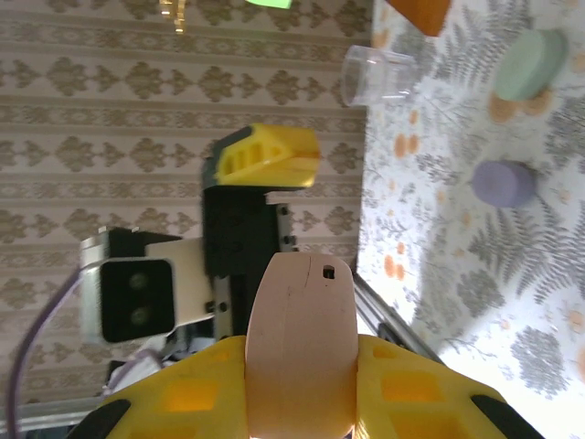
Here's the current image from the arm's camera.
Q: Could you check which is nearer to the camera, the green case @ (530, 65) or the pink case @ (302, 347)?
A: the pink case
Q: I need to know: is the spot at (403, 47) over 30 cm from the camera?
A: yes
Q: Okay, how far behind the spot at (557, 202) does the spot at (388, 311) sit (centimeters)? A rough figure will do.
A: 32 cm
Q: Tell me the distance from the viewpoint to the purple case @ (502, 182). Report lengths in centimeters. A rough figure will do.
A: 33 cm
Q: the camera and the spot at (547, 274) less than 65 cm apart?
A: yes
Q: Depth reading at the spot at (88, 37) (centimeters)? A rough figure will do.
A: 65 cm
